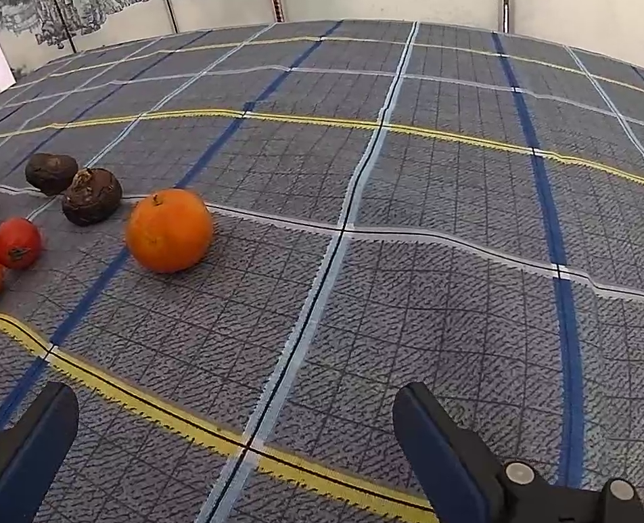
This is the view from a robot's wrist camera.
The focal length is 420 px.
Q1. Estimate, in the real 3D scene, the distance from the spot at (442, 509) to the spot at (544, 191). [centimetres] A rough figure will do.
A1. Roughly 19 centimetres in a straight line.

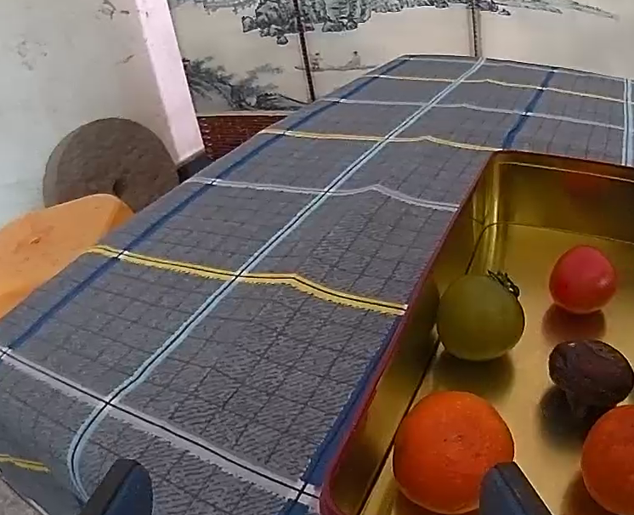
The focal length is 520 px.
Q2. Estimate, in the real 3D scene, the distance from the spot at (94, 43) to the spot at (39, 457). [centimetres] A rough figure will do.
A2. Roughly 158 centimetres in a straight line.

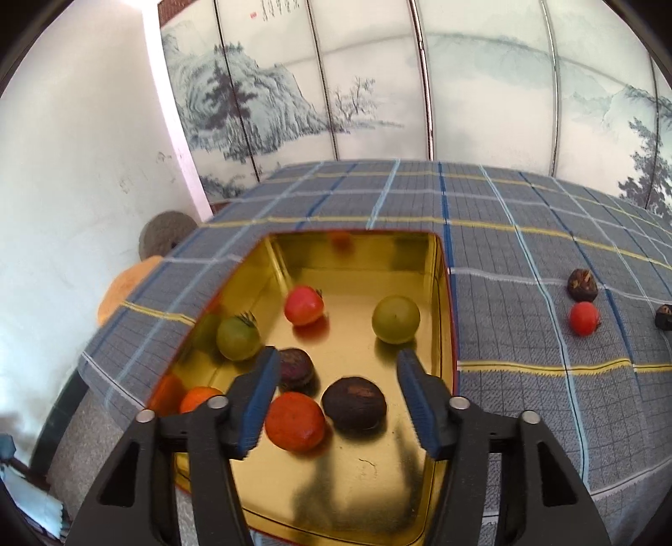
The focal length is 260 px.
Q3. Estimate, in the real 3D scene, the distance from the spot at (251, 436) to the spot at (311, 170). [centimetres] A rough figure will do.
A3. Roughly 64 centimetres in a straight line.

